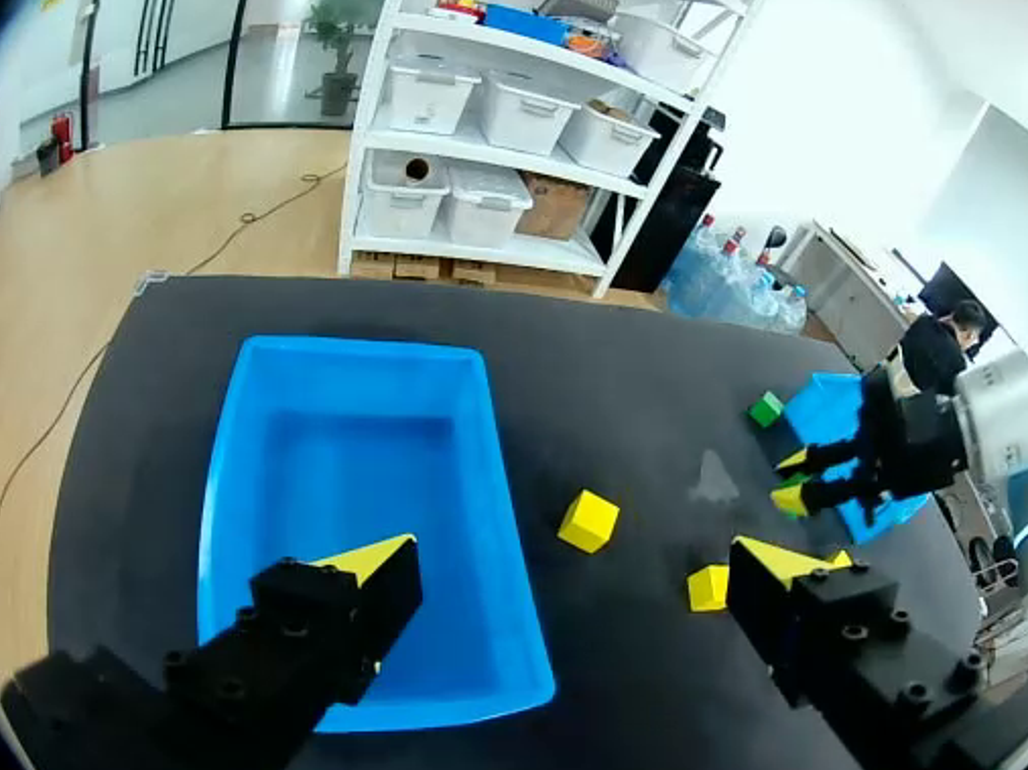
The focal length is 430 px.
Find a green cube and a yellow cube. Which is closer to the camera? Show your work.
Green cube: pixel (766, 409), depth: about 48.9 cm
Yellow cube: pixel (590, 519), depth: about 29.0 cm
Comparison: 29.0 < 48.9
Answer: yellow cube
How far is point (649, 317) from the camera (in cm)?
55.2
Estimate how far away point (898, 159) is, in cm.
222.8
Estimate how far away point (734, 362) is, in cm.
57.4
